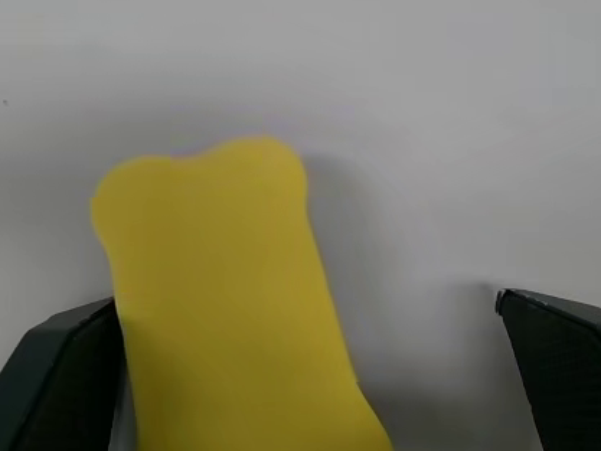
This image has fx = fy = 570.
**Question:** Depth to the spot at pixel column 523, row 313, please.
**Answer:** 0.092 m

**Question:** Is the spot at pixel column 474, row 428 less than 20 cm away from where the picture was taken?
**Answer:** yes

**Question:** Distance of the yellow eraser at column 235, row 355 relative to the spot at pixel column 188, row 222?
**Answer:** 0.024 m

